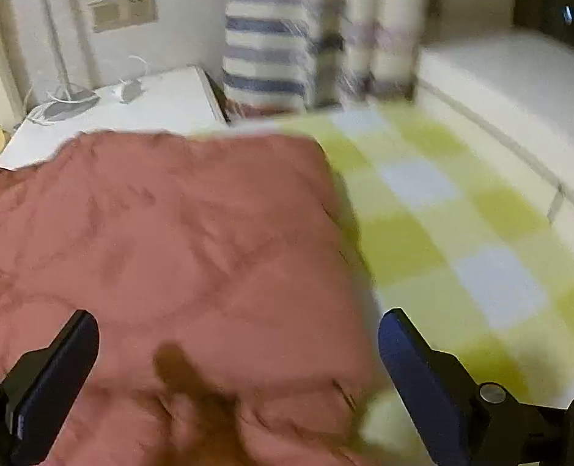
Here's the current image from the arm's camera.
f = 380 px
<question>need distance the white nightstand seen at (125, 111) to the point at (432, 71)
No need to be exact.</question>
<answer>Approximately 69 centimetres.</answer>
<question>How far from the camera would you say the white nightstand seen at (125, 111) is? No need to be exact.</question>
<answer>Approximately 81 centimetres.</answer>
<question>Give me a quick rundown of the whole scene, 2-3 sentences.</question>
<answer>A reddish-brown blanket lies on a bed with a yellow-green and white checked sheet. Behind it are a striped fabric item and a white surface with a cable and what looks like a lamp base on it. Two black gripper fingers show at the lower edges.</answer>
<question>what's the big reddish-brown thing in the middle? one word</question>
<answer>Blanket</answer>
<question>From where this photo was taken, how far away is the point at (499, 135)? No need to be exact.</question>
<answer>Approximately 38 centimetres.</answer>
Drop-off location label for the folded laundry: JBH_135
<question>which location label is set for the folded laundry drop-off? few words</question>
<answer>JBH_135</answer>
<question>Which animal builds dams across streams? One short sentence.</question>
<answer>Beavers build dams across streams.</answer>
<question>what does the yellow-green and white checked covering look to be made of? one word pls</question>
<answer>Fabric</answer>
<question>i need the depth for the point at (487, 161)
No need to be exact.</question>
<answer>Approximately 37 centimetres.</answer>
